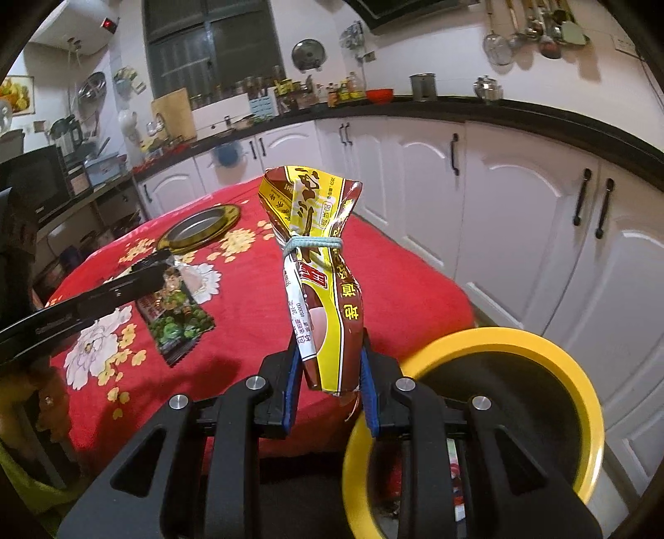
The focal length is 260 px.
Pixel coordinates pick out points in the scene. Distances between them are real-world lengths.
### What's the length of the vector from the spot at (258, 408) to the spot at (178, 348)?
From the spot at (258, 408) to the spot at (178, 348) it is 117mm.

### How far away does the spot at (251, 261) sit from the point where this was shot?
In camera coordinates, the spot at (251, 261) has a depth of 338mm.

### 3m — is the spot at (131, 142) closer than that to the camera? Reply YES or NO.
YES.

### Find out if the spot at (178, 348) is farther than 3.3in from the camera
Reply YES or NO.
YES.

